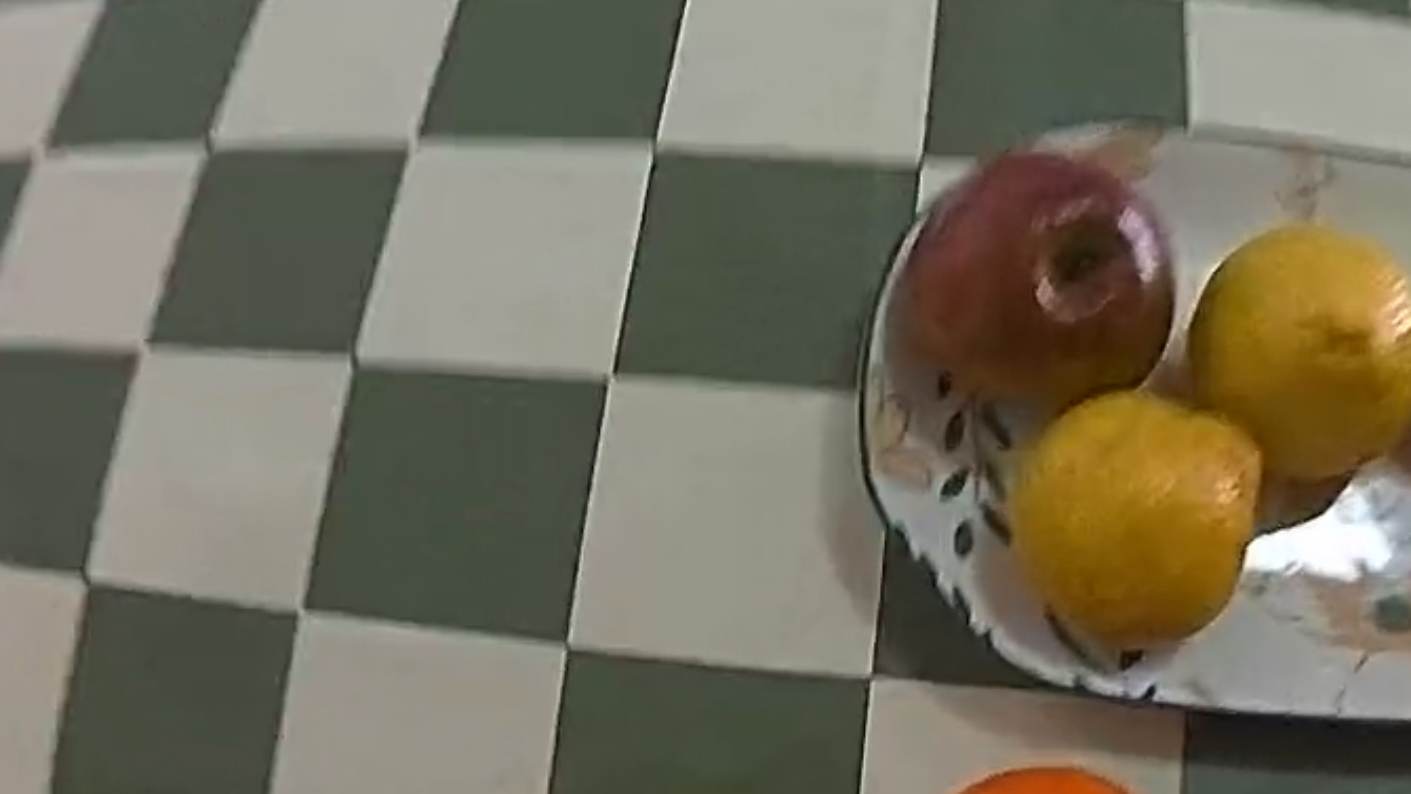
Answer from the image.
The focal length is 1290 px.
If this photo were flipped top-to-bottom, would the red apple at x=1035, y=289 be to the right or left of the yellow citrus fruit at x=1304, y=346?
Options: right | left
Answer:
left
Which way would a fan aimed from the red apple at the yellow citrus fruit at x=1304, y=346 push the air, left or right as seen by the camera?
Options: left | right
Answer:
right
